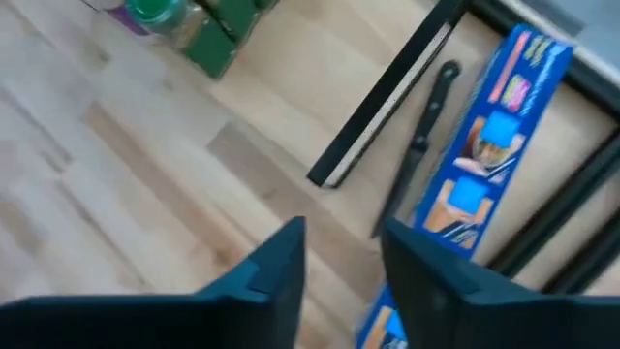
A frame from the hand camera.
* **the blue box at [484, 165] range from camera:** 11 inches
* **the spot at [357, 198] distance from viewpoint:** 14 inches
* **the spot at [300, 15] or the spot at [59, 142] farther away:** the spot at [59, 142]
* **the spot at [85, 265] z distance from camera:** 15 inches
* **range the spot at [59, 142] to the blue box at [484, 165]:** 20 inches
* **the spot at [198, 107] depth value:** 15 inches
